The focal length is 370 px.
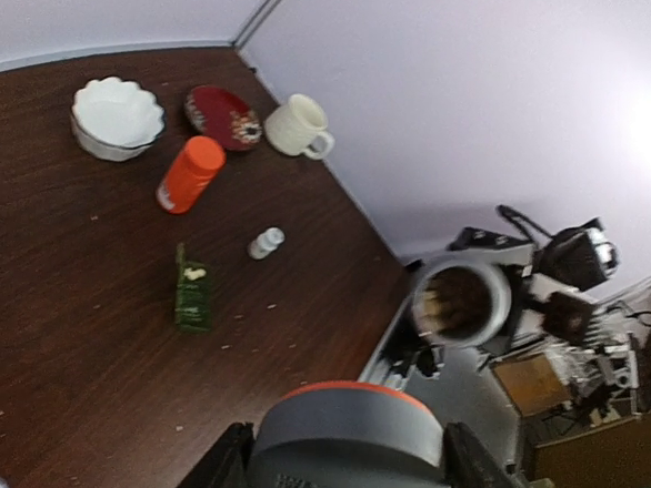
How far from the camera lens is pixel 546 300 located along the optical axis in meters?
0.27

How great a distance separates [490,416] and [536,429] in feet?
8.73

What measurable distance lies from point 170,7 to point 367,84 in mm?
440

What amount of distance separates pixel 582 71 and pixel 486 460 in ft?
2.47

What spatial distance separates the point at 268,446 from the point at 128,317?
377 millimetres

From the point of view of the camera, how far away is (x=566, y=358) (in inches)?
30.30

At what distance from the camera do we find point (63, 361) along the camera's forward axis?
0.31 metres

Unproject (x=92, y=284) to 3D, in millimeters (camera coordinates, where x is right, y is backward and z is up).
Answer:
(-263, -366, -44)

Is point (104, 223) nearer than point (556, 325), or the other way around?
point (556, 325)

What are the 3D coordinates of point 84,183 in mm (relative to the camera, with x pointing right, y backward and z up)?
(-309, -409, 78)

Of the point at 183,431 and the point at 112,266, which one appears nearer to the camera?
the point at 183,431

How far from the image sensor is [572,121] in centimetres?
58.8

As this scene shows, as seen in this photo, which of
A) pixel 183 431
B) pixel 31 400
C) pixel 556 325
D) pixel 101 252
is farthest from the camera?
pixel 101 252

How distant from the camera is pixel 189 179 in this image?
0.43 meters

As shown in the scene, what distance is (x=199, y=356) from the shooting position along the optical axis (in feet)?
1.37

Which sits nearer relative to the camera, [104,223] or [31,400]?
[31,400]

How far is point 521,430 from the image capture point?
867mm

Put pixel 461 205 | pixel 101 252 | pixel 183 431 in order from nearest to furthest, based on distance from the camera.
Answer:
pixel 183 431
pixel 101 252
pixel 461 205

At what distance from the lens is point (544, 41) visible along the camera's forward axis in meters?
0.55

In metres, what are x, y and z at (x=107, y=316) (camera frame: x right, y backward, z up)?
(-0.243, -0.362, -0.079)

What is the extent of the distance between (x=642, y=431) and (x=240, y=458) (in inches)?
125.97

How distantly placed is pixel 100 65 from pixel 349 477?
669 millimetres

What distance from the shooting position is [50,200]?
1.204ft
